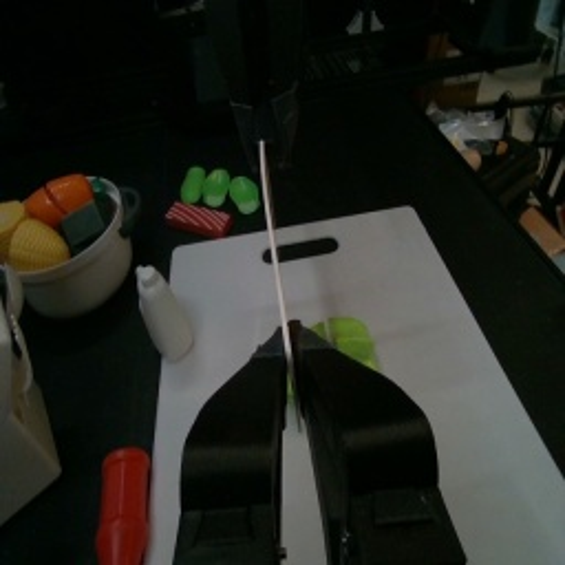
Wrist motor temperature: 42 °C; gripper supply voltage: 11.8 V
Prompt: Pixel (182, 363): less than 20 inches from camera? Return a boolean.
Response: true

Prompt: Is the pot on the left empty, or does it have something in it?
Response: It has toy food in it

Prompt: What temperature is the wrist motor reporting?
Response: 42 °C

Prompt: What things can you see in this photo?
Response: There is a black gripper holding a thin object over a cutting board, with a white bottle, a red bottle-shaped object, a pot of toy food, and some green and red striped pieces nearby.

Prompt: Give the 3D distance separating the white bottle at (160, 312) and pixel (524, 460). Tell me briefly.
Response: Somewhere around 10.0 inches.

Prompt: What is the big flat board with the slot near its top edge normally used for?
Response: It is normally used as a surface for chopping and preparing food.

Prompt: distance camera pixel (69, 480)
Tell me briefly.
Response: About 8.8 inches from the camera.

